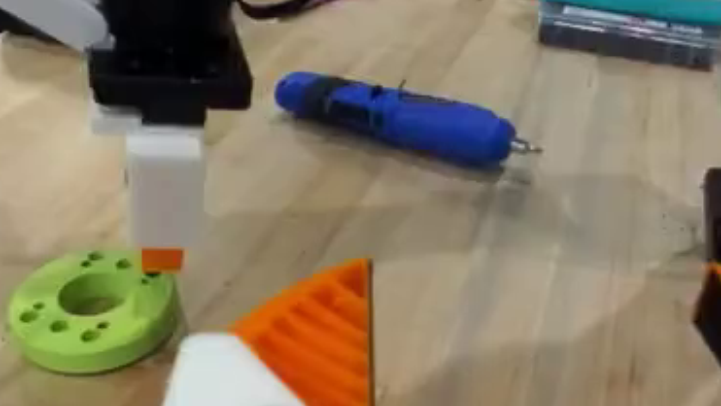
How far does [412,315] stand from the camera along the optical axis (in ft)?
1.379

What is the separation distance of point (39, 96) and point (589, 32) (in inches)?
21.82

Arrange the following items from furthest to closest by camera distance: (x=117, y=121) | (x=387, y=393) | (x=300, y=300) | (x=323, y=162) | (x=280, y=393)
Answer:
(x=323, y=162), (x=387, y=393), (x=117, y=121), (x=300, y=300), (x=280, y=393)

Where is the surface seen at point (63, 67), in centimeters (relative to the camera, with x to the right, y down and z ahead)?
(-28.6, -13.0, 69.9)

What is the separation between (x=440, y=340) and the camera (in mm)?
402

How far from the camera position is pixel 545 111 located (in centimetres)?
66.3

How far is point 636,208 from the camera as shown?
1.735ft

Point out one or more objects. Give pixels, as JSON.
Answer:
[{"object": "ring", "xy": [96, 307]}]

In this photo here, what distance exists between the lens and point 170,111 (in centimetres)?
30.8

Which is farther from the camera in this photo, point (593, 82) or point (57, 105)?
point (593, 82)

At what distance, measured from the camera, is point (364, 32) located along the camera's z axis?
31.94 inches

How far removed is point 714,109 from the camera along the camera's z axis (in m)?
0.683

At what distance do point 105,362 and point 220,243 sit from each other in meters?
0.127

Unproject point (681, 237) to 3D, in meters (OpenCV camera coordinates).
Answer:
(0.228, 0.025, 0.499)

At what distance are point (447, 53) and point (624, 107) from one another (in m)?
0.196

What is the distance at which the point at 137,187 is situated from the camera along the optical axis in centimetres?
32.1

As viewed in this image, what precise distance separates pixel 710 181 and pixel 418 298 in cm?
26.5

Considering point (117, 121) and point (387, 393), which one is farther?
point (387, 393)
